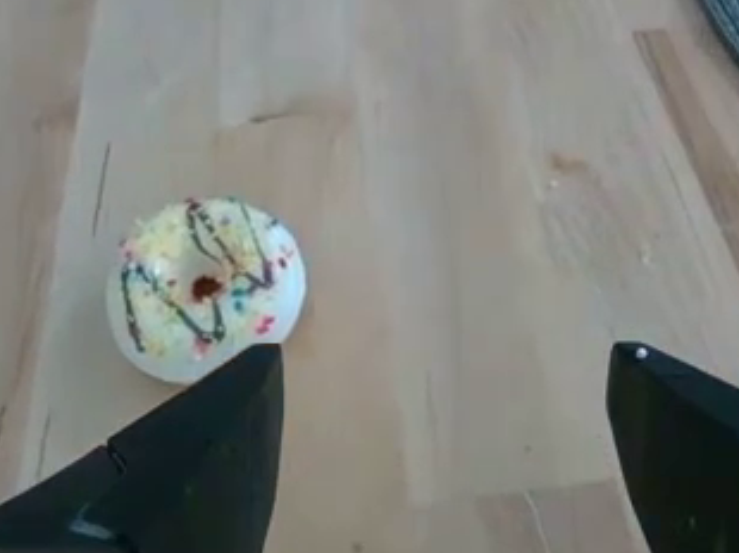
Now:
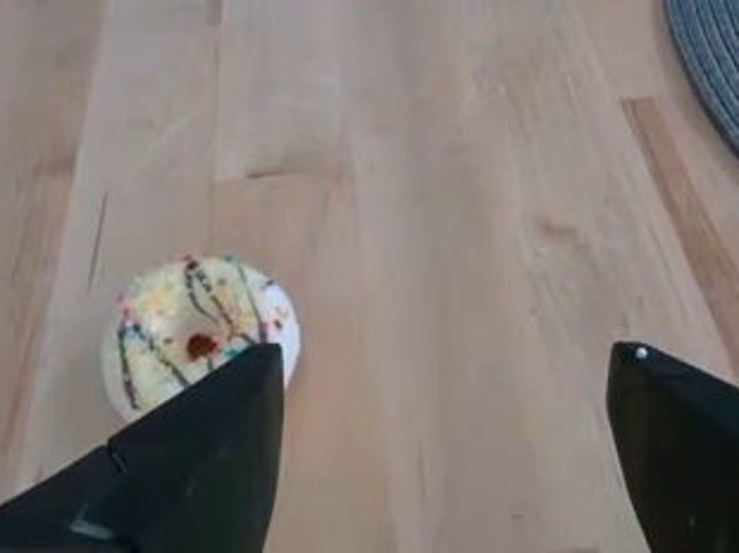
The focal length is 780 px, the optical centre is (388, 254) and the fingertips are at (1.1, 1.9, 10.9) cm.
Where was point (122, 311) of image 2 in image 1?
[125, 253]
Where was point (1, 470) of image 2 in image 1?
[10, 416]
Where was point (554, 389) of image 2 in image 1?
[566, 321]
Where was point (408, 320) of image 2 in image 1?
[416, 257]
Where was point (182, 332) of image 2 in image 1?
[185, 273]
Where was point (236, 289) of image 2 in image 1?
[239, 229]
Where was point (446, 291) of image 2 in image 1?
[455, 228]
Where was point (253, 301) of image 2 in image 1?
[257, 241]
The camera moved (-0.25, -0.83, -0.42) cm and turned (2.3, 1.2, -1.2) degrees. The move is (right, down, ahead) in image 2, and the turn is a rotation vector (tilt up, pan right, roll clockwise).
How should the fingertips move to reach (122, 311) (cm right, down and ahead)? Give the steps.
Match in image 1: (125, 253)
Lens distortion: small
Without the rotation = (125, 253) rotated by (-2.3, -1.2, 1.2) degrees = (106, 279)
Parallax in y = 279 - 311 = -32 px
Pixels from centre = 279 - 254 = 25 px
Depth = (focal length * move down - pixels from centre * move ahead) / parallax = (780 * (-0.83) - 25 * (-0.42)) / (-32) = (-647.4 - (-10.5)) / (-32) = -636.9 / (-32) = 19.9 cm
Right of the camera = (x - centre x) * depth / focal length = (122 - 388) * 19.9 / 780 = -6.8 cm
Down from the camera = (y - centre y) * depth / focal length = (311 - 254) * 19.9 / 780 = 1.5 cm
Offset = (right, down, depth) - fingertips = (-6.8, 1.5, 19.9) - (1.1, 1.9, 10.9) = (-7.9, -0.4, 9.0) cm
Between the fingers? no
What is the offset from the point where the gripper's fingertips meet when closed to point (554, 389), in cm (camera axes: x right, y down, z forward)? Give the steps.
Match in image 1: (566, 321)
Lens distortion: small
Without the rotation = (566, 321) rotated by (-2.3, -1.2, 1.2) degrees = (548, 356)
Parallax in y = 356 - 389 = -33 px
Pixels from centre = 356 - 254 = 102 px
Depth = (focal length * move down - pixels from centre * move ahead) / parallax = (780 * (-0.83) - 102 * (-0.42)) / (-33) = (-647.4 - (-42.84)) / (-33) = -604.56 / (-33) = 18.3 cm
Right of the camera = (x - centre x) * depth / focal length = (554 - 388) * 18.3 / 780 = 3.9 cm
Down from the camera = (y - centre y) * depth / focal length = (389 - 254) * 18.3 / 780 = 3.2 cm
Offset = (right, down, depth) - fingertips = (3.9, 3.2, 18.3) - (1.1, 1.9, 10.9) = (2.8, 1.3, 7.4) cm
Between the fingers? no
